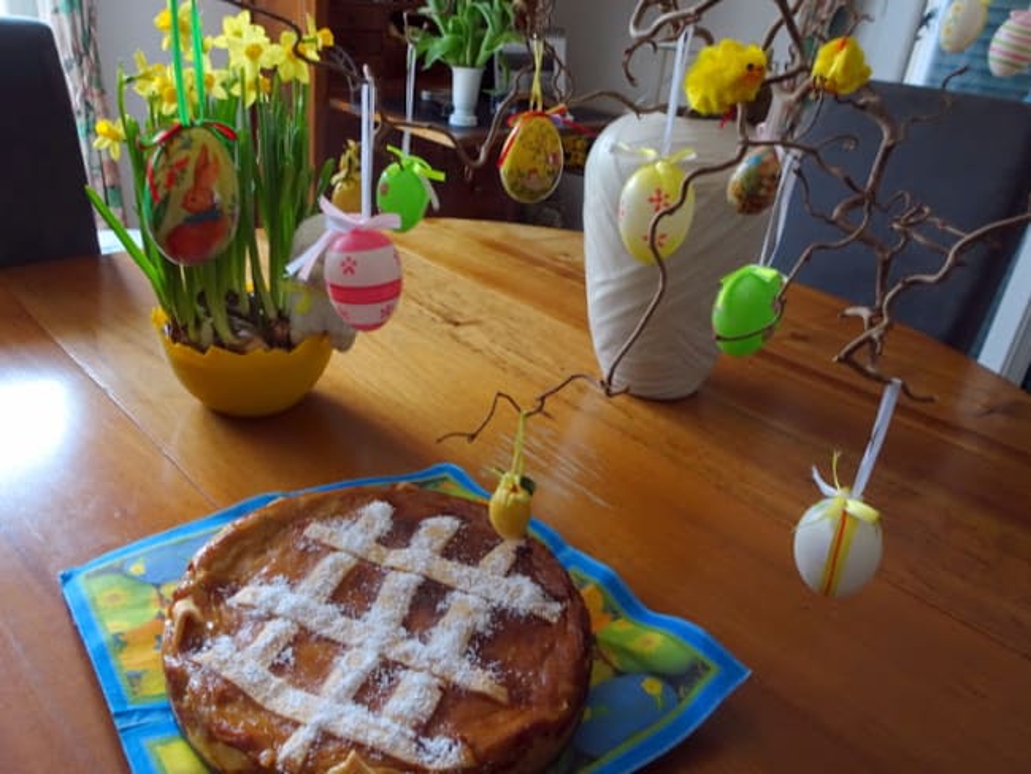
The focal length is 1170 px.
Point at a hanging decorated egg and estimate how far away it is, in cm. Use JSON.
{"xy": [192, 195], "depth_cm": 70.7}
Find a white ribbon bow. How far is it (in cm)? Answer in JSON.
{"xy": [337, 229], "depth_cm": 69.9}
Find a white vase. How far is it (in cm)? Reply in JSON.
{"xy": [686, 267], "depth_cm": 88.7}
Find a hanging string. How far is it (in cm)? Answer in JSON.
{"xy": [367, 146], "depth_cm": 66.3}
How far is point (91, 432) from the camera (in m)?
0.850
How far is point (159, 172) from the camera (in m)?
0.698
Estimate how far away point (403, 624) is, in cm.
66.6
